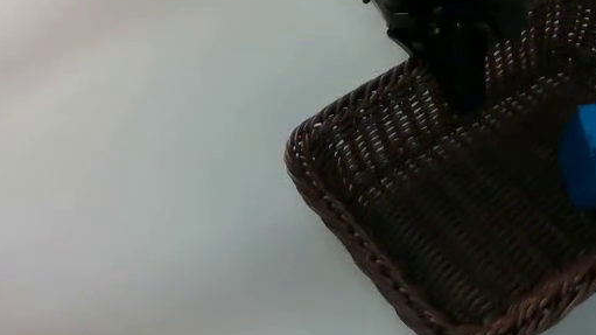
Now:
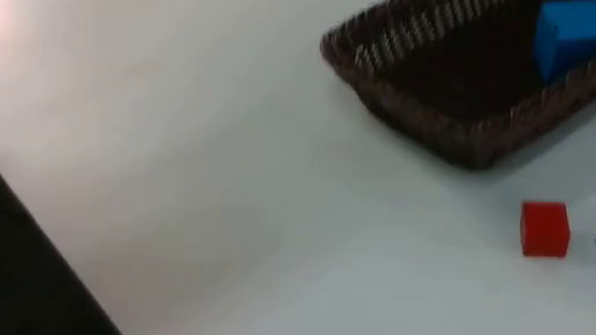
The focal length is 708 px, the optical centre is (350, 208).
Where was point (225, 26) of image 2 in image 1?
[174, 44]
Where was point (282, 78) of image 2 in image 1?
[240, 146]
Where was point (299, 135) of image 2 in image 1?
[252, 248]
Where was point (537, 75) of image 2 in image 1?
[560, 188]
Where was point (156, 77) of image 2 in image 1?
[78, 125]
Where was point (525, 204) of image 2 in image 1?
out of view
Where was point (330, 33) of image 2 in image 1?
[301, 128]
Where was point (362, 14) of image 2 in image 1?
[345, 101]
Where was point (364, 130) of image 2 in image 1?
[335, 247]
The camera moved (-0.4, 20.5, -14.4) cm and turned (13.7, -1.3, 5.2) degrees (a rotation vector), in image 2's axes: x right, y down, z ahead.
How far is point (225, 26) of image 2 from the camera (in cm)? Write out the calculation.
In image 1: (174, 44)
Lens distortion: small
With the camera's turn undone = (174, 44) rotated by (-13.7, 1.3, -5.2) degrees = (189, 232)
Shift in y = 232 - 26 = 206 px
Pixels from centre = 232 - 208 = 24 px
Depth = (focal length * move down - pixels from centre * move ahead) / shift = (708 * 20.5 - 24 * (-14.4)) / 206 = (14514 - (-345.6)) / 206 = 14859.6 / 206 = 72.1 cm
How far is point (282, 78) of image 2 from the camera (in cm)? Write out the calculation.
In image 1: (240, 146)
Lens distortion: small
With the camera's turn undone = (240, 146) rotated by (-13.7, 1.3, -5.2) degrees = (258, 326)
Shift in y = 326 - 78 = 248 px
Pixels from centre = 326 - 208 = 118 px
Depth = (focal length * move down - pixels from centre * move ahead) / shift = (708 * 20.5 - 118 * (-14.4)) / 248 = (14514 - (-1699.2)) / 248 = 16213.2 / 248 = 65.4 cm
